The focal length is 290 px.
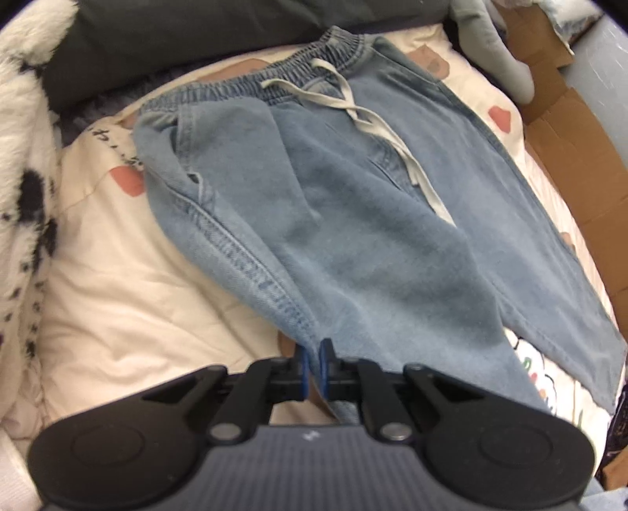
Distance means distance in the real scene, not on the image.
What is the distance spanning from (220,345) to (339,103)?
10.98 inches

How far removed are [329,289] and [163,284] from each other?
12.9cm

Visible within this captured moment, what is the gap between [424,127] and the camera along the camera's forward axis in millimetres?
324

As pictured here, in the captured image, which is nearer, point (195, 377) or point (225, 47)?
point (195, 377)

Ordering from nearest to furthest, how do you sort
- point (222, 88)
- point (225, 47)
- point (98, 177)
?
1. point (98, 177)
2. point (222, 88)
3. point (225, 47)

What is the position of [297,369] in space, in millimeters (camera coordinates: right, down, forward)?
(-5, 35, 108)

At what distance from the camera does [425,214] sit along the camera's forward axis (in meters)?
0.241

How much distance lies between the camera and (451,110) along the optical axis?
1.161 ft

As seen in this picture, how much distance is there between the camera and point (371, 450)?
56mm

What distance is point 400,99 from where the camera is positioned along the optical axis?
33.3 centimetres

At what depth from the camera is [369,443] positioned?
59 mm

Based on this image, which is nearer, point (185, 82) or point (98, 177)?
point (98, 177)

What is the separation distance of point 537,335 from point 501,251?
12.4 centimetres

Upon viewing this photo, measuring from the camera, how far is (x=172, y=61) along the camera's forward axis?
0.263m

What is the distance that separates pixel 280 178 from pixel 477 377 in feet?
0.853

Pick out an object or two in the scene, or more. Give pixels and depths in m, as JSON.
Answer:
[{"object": "waistband", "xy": [251, 85], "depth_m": 0.261}]

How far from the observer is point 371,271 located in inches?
9.45

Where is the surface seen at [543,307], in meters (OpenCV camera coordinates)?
(0.329, 0.043, 0.309)
